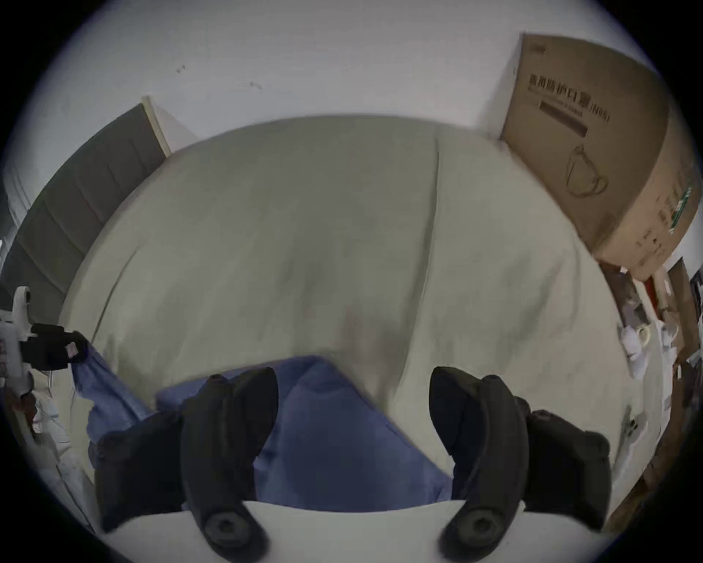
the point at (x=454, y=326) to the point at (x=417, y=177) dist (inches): 10
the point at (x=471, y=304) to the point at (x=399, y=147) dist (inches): 14
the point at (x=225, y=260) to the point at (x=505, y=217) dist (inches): 16
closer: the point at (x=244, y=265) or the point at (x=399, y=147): point at (x=244, y=265)
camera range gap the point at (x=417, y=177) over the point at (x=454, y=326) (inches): 5
